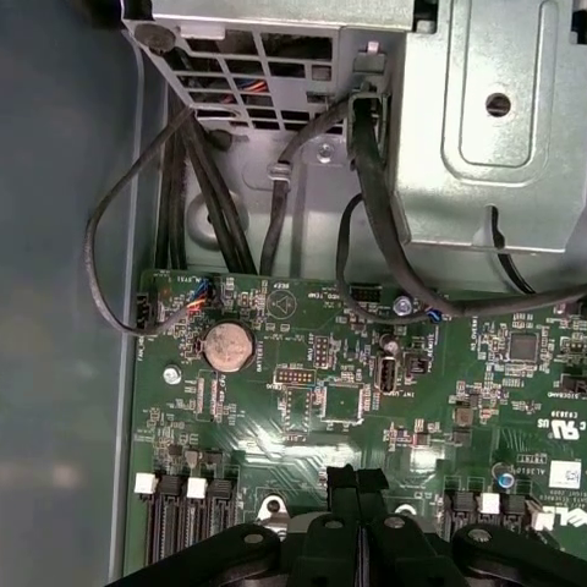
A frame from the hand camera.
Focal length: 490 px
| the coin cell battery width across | 2.2 cm. |
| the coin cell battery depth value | 19.7 cm. |
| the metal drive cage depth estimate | 11.9 cm. |
